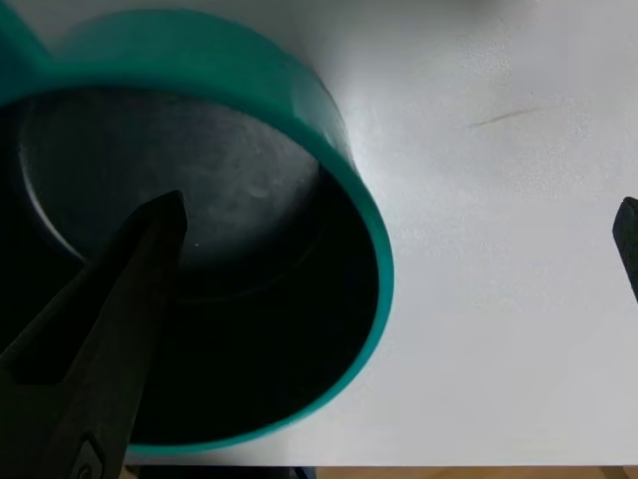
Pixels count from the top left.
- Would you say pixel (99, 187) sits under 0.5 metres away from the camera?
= Yep
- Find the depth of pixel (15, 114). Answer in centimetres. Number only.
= 16.6
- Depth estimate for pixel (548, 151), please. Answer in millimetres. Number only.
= 190
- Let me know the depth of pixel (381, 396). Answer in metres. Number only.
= 0.261
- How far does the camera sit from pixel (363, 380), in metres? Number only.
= 0.253
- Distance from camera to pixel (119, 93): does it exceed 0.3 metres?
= Nope
